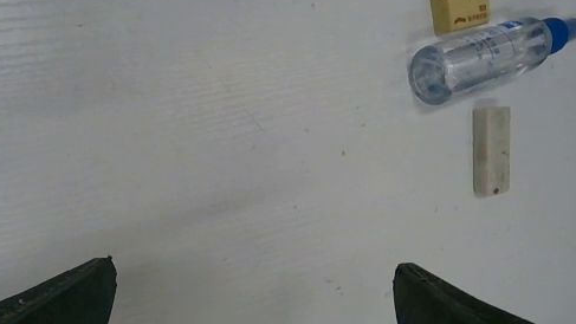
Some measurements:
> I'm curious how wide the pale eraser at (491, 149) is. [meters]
0.023 meters
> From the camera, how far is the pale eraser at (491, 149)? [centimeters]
28.0 centimeters
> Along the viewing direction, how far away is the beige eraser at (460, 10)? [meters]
0.253 meters
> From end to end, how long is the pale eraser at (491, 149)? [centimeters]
5.4 centimeters
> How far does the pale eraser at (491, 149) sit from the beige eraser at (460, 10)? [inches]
3.3 inches
